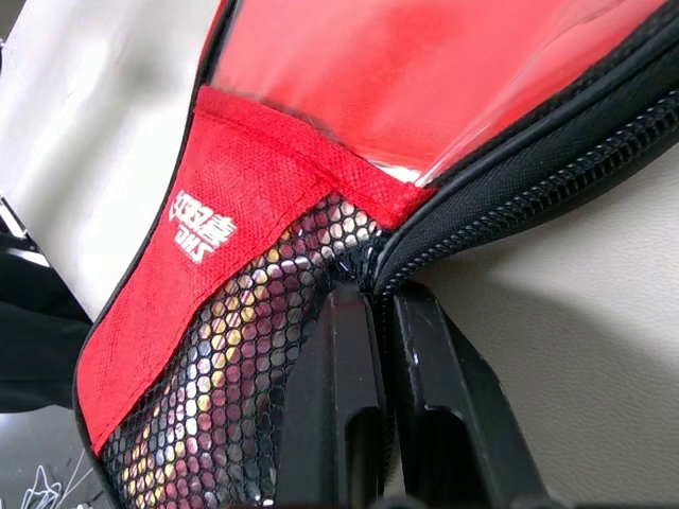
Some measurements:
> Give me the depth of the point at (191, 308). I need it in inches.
Close to 4.4 inches.
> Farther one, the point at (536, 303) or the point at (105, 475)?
The point at (105, 475) is farther.
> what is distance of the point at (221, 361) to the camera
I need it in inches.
Close to 4.0 inches.
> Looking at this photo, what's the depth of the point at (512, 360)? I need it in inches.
The camera is 3.6 inches from the point at (512, 360).
